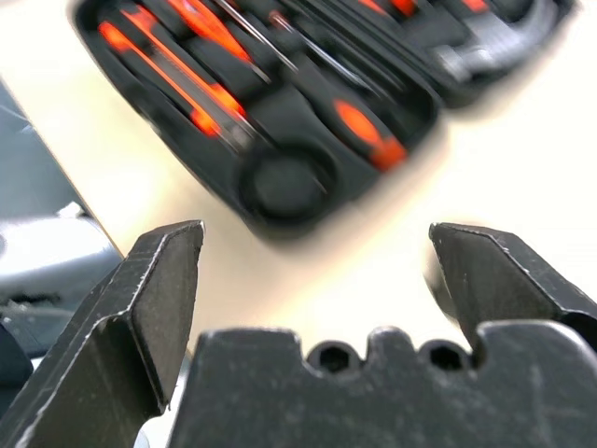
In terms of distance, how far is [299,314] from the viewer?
19.3 centimetres

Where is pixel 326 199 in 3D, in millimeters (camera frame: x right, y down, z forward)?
(17, -12, 198)

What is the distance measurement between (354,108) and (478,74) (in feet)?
0.291

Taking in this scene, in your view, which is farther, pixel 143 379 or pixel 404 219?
pixel 404 219

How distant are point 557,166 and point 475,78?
0.073 meters

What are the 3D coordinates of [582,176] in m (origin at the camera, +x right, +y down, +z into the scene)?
(0.169, -0.027, 0.219)

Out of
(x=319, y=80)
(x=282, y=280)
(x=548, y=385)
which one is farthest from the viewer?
(x=319, y=80)

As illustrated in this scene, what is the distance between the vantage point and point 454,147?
0.759ft

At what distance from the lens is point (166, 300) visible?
0.234 feet

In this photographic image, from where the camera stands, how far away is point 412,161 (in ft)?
0.757

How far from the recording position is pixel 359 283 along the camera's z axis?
0.653 feet

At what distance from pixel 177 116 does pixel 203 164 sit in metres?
0.038

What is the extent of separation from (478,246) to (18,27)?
36.1cm

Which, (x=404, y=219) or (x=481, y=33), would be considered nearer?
(x=404, y=219)

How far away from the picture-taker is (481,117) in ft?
0.785

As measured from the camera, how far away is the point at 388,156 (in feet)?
0.690

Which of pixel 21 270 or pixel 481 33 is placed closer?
pixel 481 33

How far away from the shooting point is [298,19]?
260 millimetres

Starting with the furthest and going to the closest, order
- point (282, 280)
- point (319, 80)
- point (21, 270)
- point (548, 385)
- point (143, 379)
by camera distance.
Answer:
point (21, 270)
point (319, 80)
point (282, 280)
point (143, 379)
point (548, 385)

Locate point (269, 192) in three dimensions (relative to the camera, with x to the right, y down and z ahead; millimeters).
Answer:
(-14, -16, 204)

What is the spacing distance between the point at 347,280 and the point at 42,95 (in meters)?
0.242

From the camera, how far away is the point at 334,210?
0.624 feet

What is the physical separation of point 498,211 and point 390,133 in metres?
0.076
